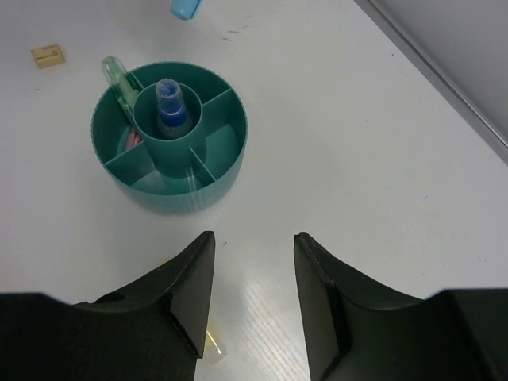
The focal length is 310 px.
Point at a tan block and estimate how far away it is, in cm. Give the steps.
Location: (48, 53)
Opposite edges: (34, 60), (62, 52)
Size in pixels = sqrt((62 - 34)**2 + (60 - 52)**2) = 29 px
Physical size ~ 3.5 cm
Distance = focal length * physical size / size in pixels = 310 * 3.5 / 29 = 37.4 cm
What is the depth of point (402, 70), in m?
0.48
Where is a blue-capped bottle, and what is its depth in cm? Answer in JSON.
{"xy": [169, 110], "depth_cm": 25.4}
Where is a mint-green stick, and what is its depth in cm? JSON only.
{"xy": [120, 78], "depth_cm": 29.6}
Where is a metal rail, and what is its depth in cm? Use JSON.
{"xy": [444, 88], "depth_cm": 48.6}
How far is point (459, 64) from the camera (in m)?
0.50
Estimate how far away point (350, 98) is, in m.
0.45
